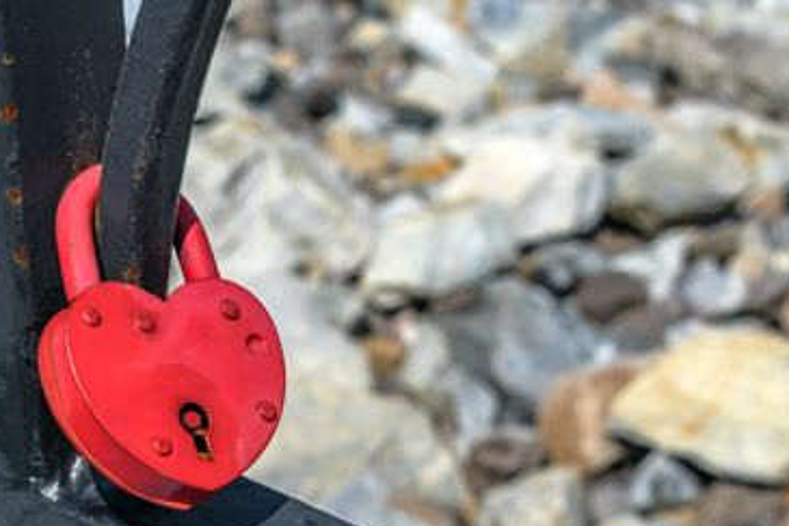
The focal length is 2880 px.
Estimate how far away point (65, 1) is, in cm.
65.0
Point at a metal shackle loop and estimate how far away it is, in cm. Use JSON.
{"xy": [85, 237], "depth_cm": 66.3}
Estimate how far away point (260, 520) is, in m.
0.694
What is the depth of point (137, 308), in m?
0.656
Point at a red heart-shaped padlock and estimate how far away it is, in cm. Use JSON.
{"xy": [161, 366], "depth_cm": 65.7}
